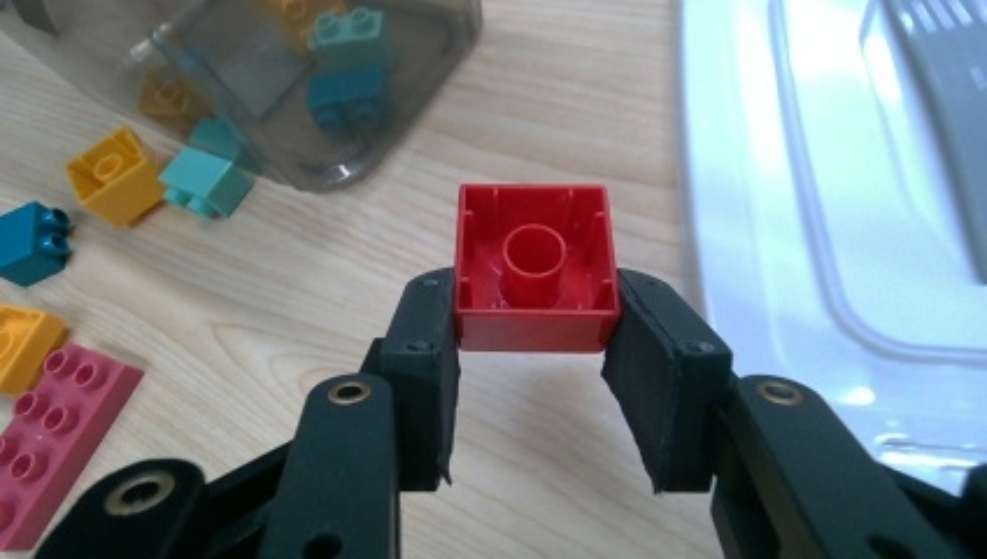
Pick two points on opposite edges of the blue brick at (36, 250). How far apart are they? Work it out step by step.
True size ≈ 3.4 cm
Edges: (36, 203), (36, 280)
Apparent size = 280 - 203 = 77 px
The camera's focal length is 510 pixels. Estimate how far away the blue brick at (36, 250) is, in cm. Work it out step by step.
Distance from the camera = focal length × true size / apparent size = 510 × 3.4 / 77 = 22.5 cm
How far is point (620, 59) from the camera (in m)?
0.216
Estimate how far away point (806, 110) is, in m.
0.179
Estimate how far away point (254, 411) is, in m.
0.172
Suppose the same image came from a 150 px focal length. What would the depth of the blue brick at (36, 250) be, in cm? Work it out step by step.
Distance from the camera = focal length × true size / apparent size = 150 × 3.4 / 77 = 6.6 cm
